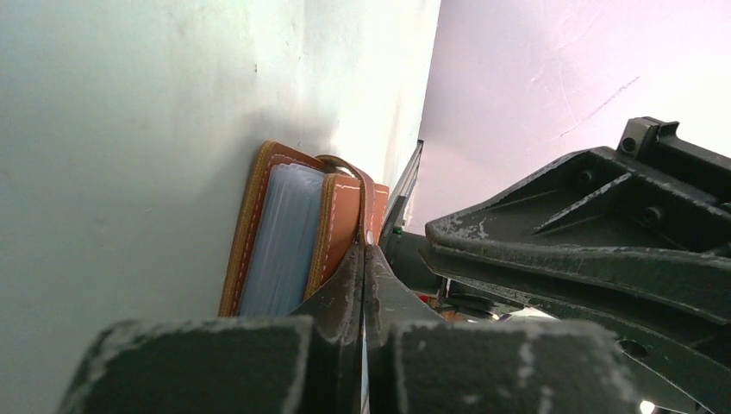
What left-right shift would put the TCP in line with the strap?
Answer:
left by 1.3 cm
how much further does the gripper need to advance to be level with the strap
Answer:
~3.2 cm
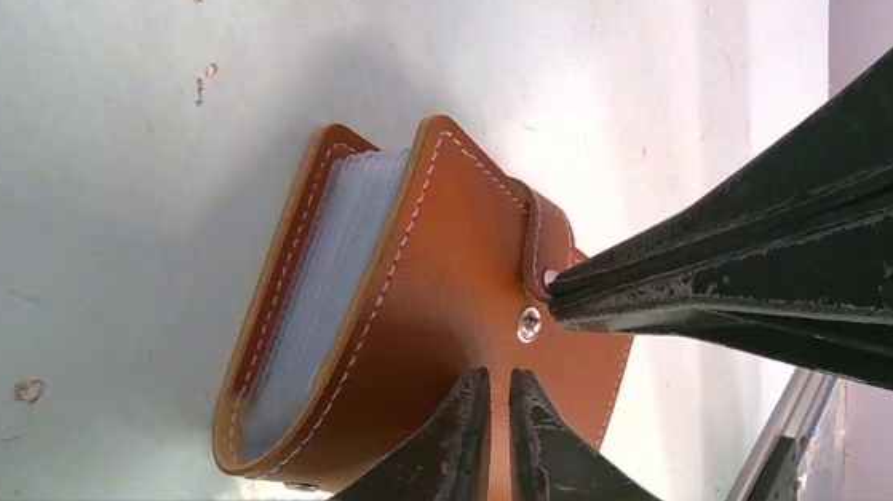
What left-right shift would put the TCP in line with the card holder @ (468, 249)?
Answer:
left by 0.5 cm
how much further does the gripper need to advance to be level with the card holder
Answer:
~1.5 cm
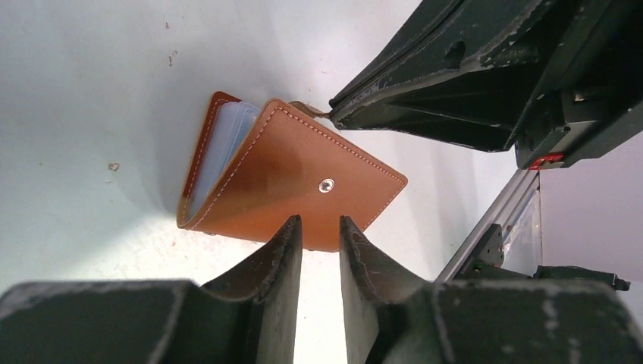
What left-right shift would put the TCP in line with the card holder @ (296, 171)?
Answer:
left by 1.1 cm
how much further does the gripper need to advance to be level with the card holder @ (296, 171)
Answer:
~2.4 cm
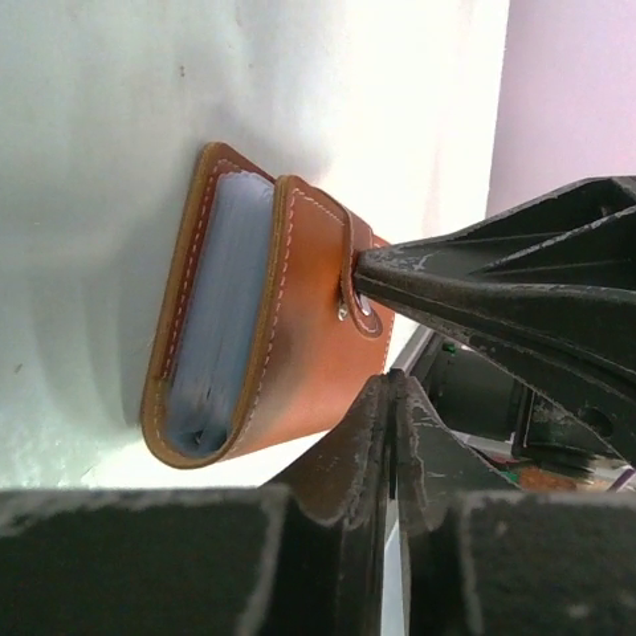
What left-right shift would put the TCP in line with the card holder @ (310, 341)?
Answer:
left by 2.1 cm
how much further does the gripper need to advance to be level with the card holder @ (310, 341)
Answer:
~1.0 cm
